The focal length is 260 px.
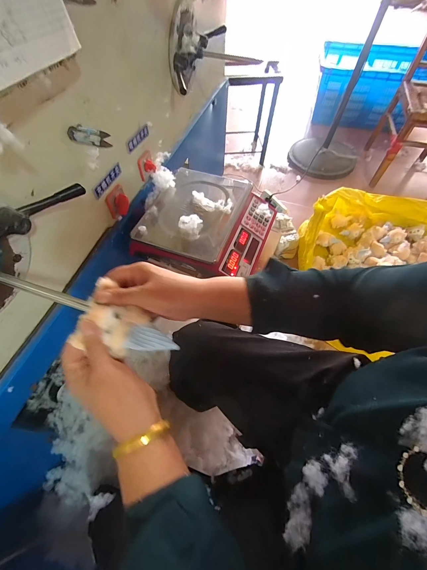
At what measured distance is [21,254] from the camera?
40.7 centimetres

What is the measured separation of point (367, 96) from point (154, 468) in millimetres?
2264

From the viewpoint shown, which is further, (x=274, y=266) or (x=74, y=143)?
(x=74, y=143)

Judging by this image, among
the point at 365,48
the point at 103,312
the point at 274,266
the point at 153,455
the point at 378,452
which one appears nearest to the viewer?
the point at 378,452

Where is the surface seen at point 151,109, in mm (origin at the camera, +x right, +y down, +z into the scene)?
(-158, -443, 655)

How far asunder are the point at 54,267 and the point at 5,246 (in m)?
0.121

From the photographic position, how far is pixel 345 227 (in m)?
1.369

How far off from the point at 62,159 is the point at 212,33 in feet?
2.131

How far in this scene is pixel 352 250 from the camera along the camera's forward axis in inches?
48.25

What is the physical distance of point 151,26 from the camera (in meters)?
0.565

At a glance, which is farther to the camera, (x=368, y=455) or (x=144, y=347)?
(x=144, y=347)

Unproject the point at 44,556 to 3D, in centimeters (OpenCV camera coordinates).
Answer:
(-40.6, 65.1, 62.1)

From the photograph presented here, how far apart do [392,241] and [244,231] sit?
96.5cm

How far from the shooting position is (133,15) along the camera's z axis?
0.512 meters

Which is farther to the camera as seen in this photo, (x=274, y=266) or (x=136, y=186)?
(x=136, y=186)

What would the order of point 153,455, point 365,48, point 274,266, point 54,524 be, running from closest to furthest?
1. point 153,455
2. point 274,266
3. point 54,524
4. point 365,48

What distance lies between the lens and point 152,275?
0.292 m

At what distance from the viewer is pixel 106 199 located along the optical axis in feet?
1.894

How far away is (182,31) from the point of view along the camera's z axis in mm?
650

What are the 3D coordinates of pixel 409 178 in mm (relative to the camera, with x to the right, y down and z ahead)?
(1324, -719, 1753)

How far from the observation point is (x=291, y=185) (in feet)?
5.049

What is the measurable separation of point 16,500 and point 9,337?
14.63 inches

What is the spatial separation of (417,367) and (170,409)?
0.656m
